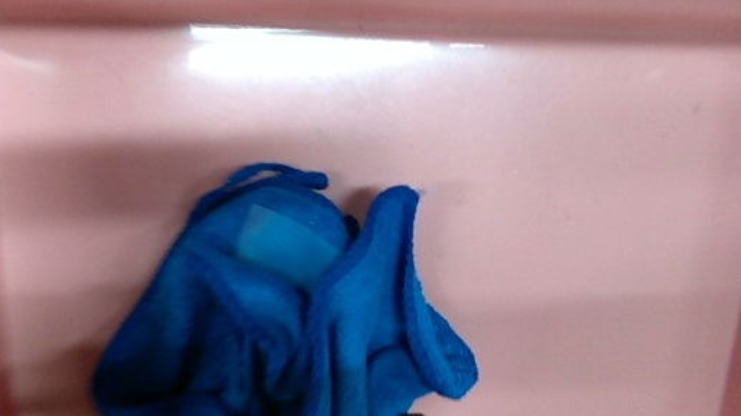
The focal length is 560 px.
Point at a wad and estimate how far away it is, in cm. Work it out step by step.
Pixel: (272, 369)
Endpoints: (98, 409), (423, 296)
Apparent span = sqrt((423 - 98)**2 + (409 - 296)**2) = 344 px
Actual span ~ 12.8 cm
Distance from the camera = focal length * actual span / apparent span = 560 * 12.8 / 344 = 20.8 cm
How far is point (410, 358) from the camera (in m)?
0.214
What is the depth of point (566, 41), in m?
0.197
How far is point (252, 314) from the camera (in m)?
0.195
